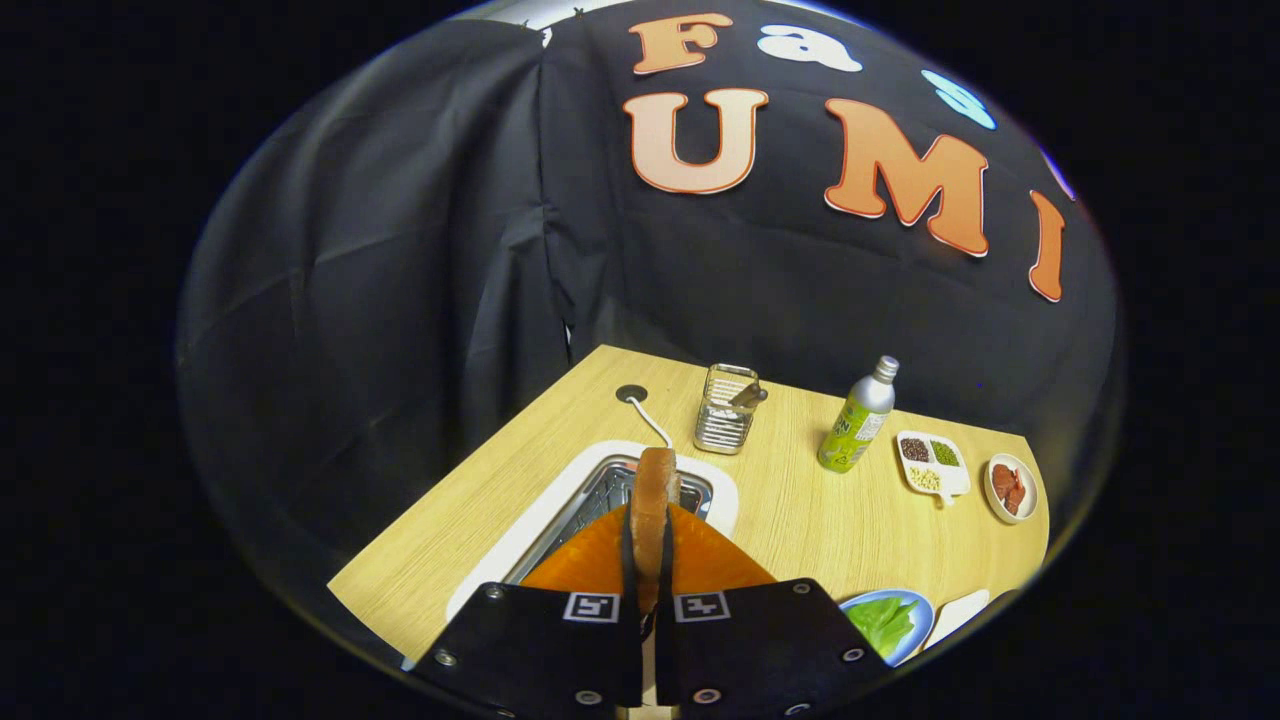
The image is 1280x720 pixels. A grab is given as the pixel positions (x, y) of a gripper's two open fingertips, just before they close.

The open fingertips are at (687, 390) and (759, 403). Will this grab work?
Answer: No

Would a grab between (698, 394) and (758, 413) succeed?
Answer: Yes

